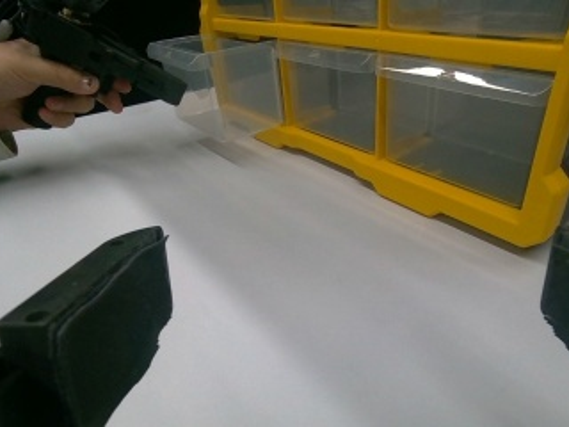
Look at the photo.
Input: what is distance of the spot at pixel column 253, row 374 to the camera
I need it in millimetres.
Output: 182 mm
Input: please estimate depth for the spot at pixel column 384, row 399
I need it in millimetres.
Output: 163 mm
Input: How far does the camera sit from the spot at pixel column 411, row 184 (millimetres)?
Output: 272 mm
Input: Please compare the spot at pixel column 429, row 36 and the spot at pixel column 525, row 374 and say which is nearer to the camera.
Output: the spot at pixel column 525, row 374
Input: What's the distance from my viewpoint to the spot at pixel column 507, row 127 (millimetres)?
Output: 212 mm
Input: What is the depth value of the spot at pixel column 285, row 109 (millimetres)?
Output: 388 mm
